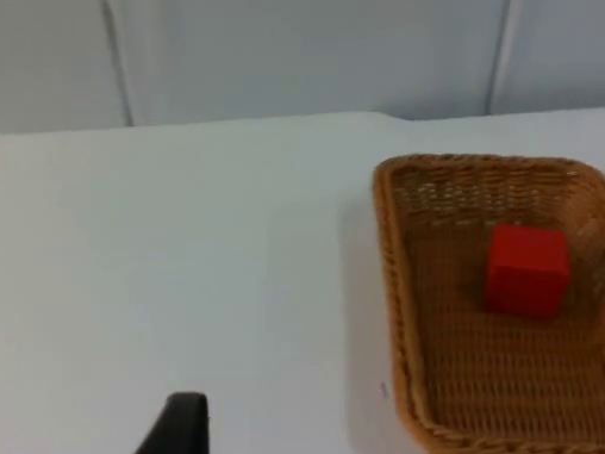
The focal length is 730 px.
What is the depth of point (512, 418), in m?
0.49
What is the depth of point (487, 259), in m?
0.55
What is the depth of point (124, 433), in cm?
50.8
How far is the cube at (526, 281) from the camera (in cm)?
53.7
